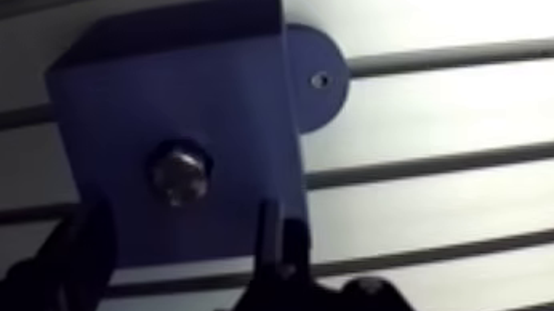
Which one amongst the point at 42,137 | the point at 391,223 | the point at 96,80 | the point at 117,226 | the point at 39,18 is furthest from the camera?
the point at 391,223

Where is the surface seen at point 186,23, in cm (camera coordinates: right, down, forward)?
(-3.1, -4.5, 20.3)

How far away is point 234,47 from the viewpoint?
175 millimetres

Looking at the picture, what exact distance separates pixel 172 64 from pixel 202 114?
0.058 ft

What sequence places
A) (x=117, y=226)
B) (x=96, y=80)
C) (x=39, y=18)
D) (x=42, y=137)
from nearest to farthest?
(x=96, y=80) < (x=117, y=226) < (x=39, y=18) < (x=42, y=137)

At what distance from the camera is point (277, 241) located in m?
0.15

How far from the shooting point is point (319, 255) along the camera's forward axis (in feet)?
0.95

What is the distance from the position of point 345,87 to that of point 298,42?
0.086ft

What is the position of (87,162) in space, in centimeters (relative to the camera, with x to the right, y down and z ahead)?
(-6.1, 0.2, 19.0)

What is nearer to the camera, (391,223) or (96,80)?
(96,80)

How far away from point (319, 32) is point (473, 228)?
0.12m

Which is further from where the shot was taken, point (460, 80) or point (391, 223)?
point (391, 223)

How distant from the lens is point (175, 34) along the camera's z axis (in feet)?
0.63

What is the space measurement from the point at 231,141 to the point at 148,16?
6.9cm

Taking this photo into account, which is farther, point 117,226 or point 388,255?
point 388,255

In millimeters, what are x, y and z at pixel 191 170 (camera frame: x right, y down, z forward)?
(-26, 5, 183)

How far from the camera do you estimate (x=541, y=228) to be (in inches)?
11.27

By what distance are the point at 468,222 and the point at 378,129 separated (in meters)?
0.07

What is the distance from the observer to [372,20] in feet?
0.79

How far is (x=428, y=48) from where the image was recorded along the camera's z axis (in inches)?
9.71

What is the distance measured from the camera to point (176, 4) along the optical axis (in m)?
0.24

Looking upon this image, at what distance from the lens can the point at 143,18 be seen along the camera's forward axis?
0.736 ft
